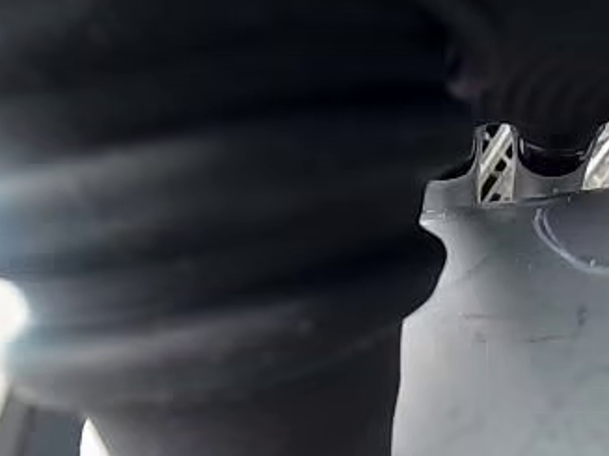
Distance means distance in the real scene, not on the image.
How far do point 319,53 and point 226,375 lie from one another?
2.7 centimetres

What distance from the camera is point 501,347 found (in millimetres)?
82

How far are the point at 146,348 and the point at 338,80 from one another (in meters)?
0.03

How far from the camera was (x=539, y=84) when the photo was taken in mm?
71

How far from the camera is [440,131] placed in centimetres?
5.4

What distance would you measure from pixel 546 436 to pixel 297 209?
55 mm

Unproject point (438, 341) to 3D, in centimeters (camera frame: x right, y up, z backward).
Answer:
(2.1, -1.7, -8.5)

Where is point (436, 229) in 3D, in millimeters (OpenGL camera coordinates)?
(22, 0, -95)

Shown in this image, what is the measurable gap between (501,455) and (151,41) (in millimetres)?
67

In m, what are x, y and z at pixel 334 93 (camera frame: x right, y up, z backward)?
(0.003, 0.011, -0.050)

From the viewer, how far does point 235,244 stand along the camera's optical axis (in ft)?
0.15

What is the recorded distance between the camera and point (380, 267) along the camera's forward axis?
52 millimetres

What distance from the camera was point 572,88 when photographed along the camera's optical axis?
0.07 m

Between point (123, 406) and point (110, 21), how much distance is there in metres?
0.03

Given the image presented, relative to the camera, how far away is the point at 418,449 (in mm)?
79

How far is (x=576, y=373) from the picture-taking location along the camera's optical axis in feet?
0.25

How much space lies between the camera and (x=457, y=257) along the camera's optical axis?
9.0 cm
